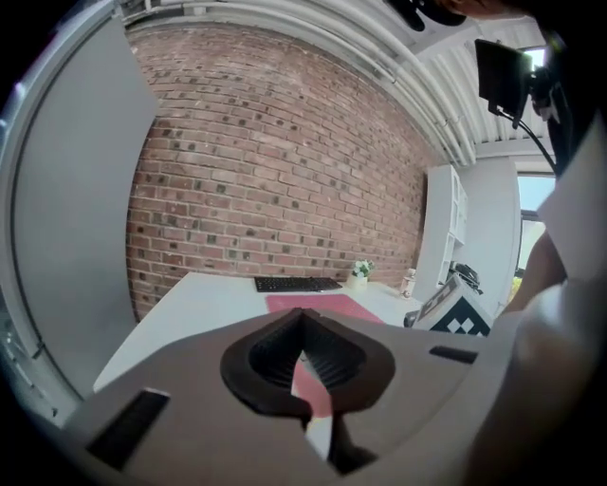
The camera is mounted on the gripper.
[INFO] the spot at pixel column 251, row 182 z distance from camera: 0.621 metres.
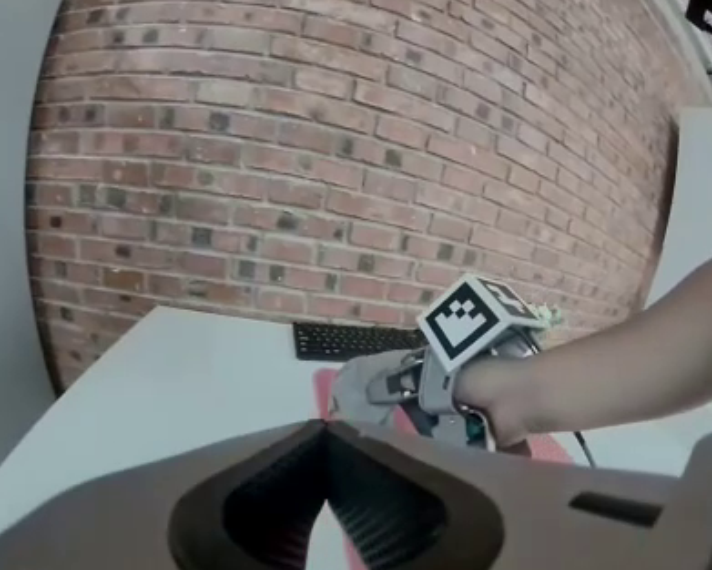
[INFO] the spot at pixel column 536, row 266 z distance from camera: 0.759 metres.
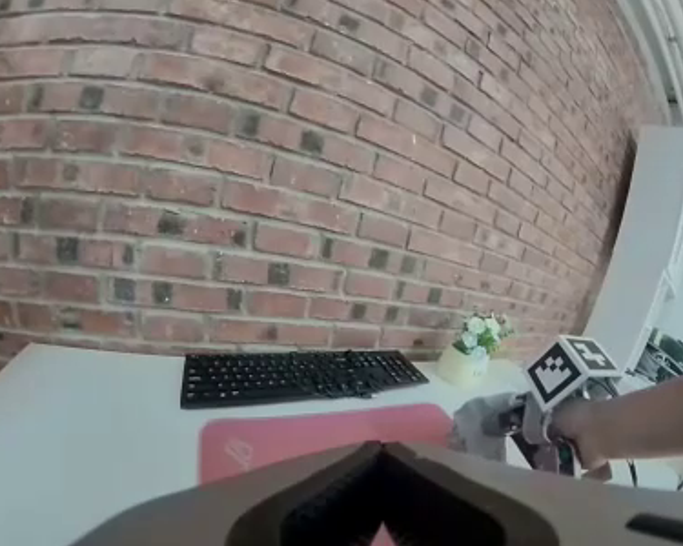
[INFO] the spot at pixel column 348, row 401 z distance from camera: 0.429 metres.
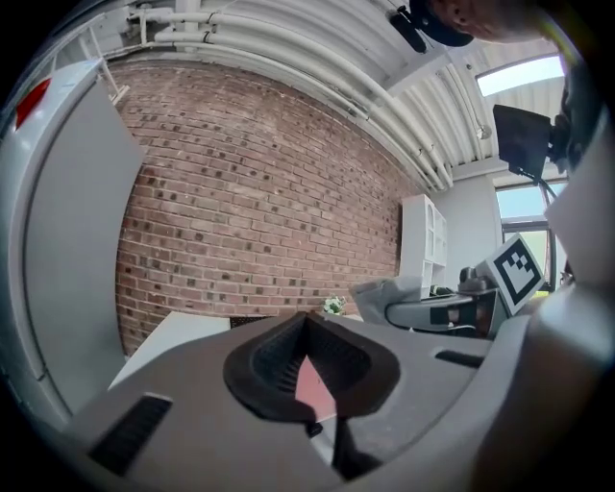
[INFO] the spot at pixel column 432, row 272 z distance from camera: 1.553 metres.
